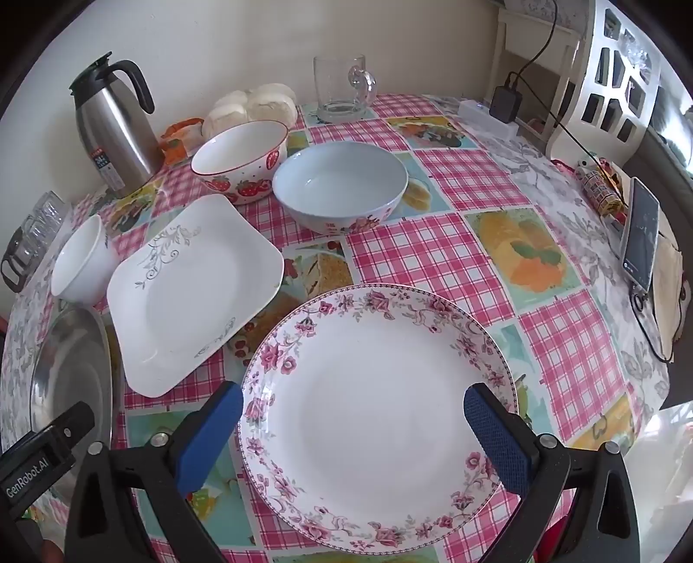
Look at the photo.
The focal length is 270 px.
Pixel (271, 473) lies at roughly 13.8 centimetres from the camera.
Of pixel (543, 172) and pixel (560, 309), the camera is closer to pixel (560, 309).
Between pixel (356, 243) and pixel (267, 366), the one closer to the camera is pixel (267, 366).
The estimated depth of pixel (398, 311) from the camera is 18.8 centimetres.
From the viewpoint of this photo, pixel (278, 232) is 24.7 centimetres away.
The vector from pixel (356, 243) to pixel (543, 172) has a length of 34.8 centimetres.
